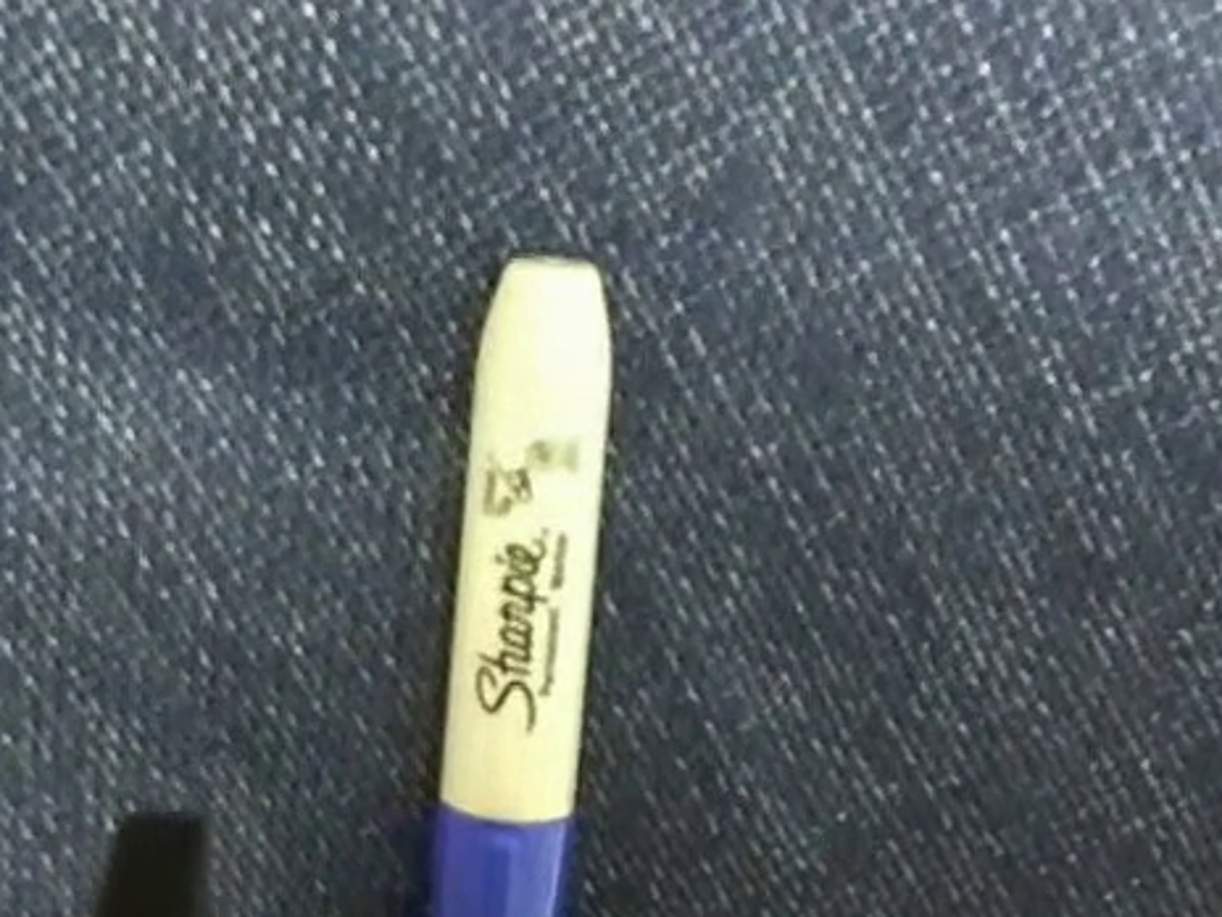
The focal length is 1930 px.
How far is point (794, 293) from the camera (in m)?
0.284
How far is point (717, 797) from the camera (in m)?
0.313
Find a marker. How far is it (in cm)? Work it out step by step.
Position in the image: (549, 338)
Opposite edges: (452, 665), (583, 676)
Size in pixels = √((583 - 452)² + (676 - 665)²) = 131 px
Physical size ≈ 2.0 cm
Distance = focal length × physical size / size in pixels = 1930 × 2.0 / 131 = 29.5 cm
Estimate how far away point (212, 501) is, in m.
0.305
